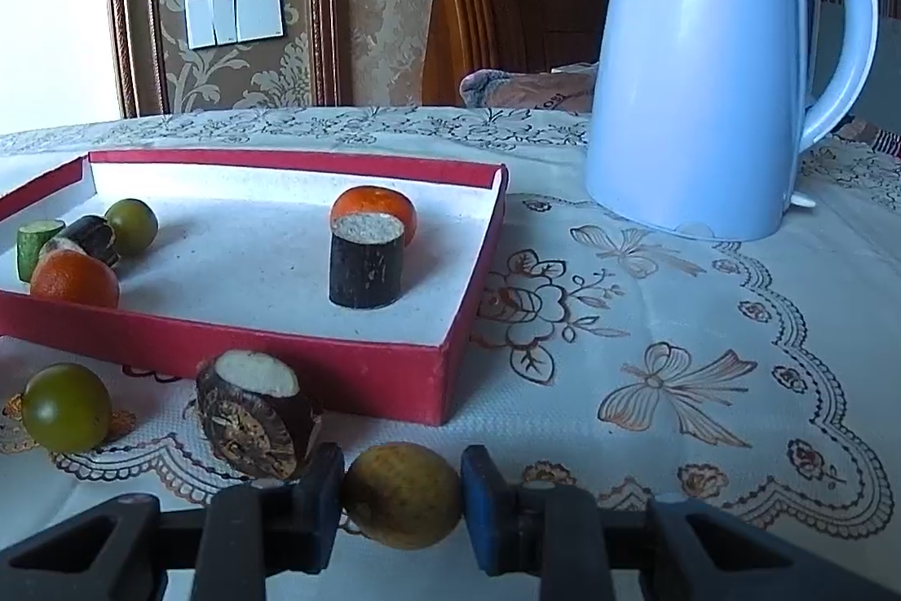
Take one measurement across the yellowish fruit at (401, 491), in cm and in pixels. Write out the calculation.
Real span ≈ 2.4 cm
Opposite edges: (401, 442), (401, 550)
Apparent span = 550 − 442 = 108 px
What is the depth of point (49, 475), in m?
0.183
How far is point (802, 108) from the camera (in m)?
0.323
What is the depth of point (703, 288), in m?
0.284
